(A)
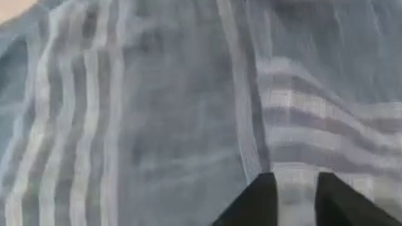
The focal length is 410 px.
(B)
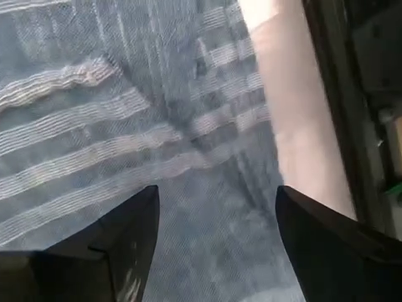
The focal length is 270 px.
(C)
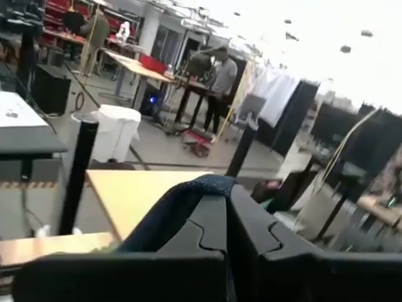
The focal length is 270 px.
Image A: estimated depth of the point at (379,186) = 15.2 cm
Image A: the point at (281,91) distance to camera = 18.5 cm
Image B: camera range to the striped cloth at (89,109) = 10.7 cm
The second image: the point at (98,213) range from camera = 11.2 cm
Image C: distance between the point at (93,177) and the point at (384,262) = 132.3 cm
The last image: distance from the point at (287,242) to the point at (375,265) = 2.9 cm
